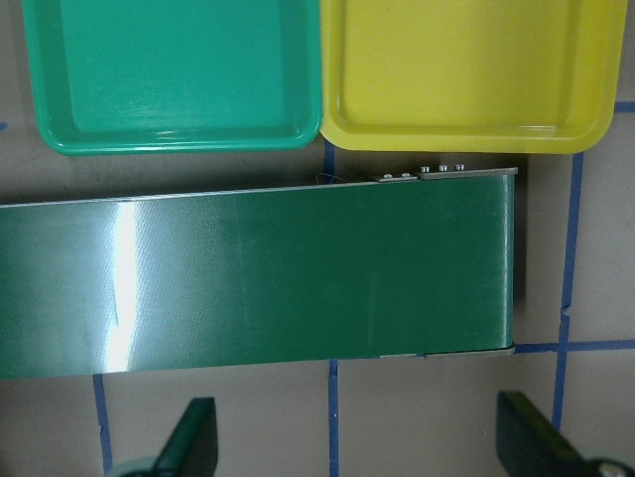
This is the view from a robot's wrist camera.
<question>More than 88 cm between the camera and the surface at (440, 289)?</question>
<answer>No</answer>
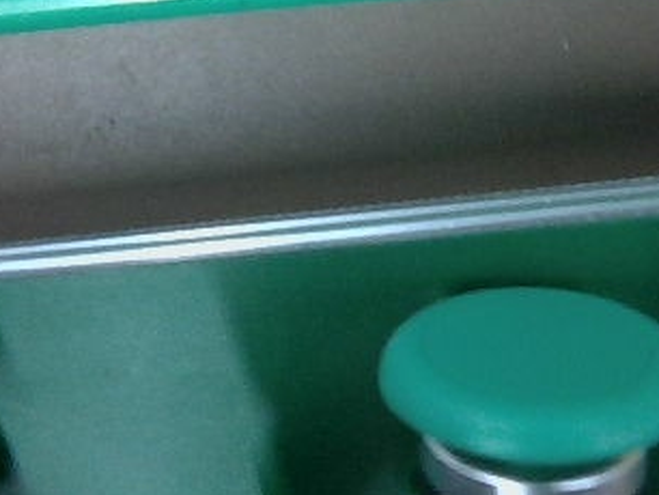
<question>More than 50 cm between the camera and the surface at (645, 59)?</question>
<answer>No</answer>
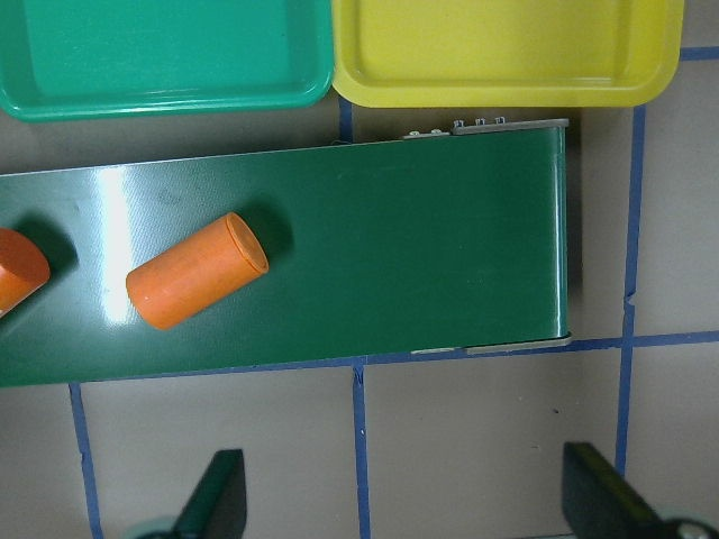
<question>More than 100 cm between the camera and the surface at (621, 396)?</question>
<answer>No</answer>
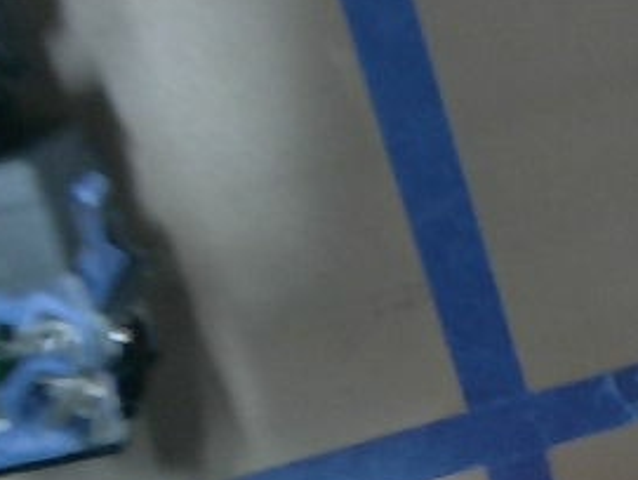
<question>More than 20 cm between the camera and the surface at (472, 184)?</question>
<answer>No</answer>
